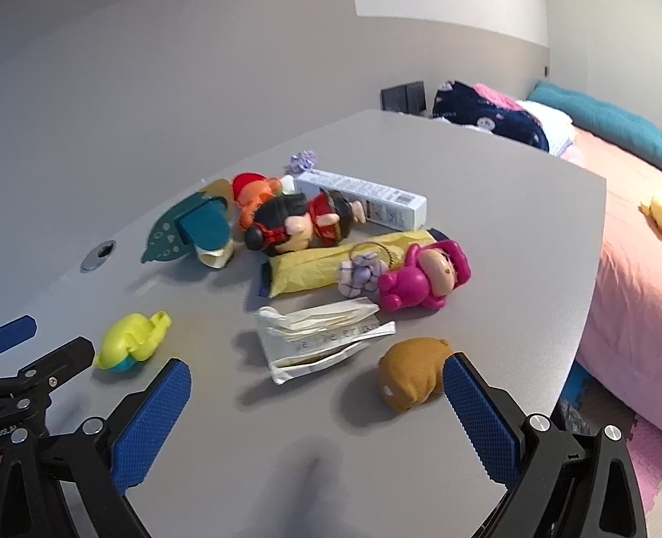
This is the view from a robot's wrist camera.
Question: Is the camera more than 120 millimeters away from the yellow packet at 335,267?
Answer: Yes

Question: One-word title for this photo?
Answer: Clutter

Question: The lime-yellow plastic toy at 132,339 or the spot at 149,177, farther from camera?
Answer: The spot at 149,177

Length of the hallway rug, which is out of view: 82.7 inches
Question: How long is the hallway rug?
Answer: The hallway rug is 82.7 inches long.

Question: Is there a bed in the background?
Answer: Yes, part of a bed is visible at the right.

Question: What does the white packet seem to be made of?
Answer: It seems to be made of thin, flexible plastic.

